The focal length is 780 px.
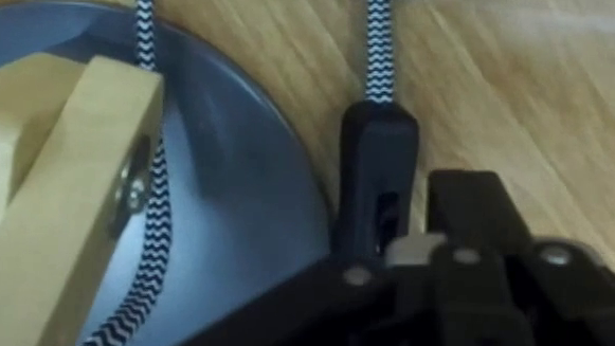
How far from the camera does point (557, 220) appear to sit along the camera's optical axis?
0.717ft

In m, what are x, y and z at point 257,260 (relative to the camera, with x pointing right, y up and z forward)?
(-0.014, -0.025, 0.221)

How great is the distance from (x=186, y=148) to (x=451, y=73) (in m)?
0.074

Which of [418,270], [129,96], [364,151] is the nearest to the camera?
[418,270]

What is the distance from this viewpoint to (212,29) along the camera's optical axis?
207 millimetres

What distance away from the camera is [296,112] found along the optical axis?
0.700 ft

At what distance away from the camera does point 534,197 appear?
0.711 feet

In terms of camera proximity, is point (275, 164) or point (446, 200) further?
point (275, 164)

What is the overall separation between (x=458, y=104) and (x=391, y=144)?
26 millimetres

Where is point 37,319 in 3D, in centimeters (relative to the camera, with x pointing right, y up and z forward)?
(-4.3, -2.3, 12.7)

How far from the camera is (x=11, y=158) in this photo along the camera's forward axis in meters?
0.133

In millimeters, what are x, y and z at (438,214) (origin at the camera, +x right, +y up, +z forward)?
(26, -8, 152)

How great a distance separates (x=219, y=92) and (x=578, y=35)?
3.79 inches

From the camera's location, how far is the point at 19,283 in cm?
13.0

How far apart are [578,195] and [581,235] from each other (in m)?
0.012

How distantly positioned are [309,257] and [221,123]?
0.045 meters

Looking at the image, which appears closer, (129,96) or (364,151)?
(129,96)

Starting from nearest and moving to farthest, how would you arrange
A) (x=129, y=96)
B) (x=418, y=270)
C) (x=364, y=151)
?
(x=418, y=270) → (x=129, y=96) → (x=364, y=151)

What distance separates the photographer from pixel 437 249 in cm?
13.1

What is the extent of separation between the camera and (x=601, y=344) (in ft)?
0.321

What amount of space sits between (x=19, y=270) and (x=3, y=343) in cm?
1.2

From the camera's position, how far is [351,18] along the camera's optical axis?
20.4 cm

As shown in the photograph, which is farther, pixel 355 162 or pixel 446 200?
pixel 355 162
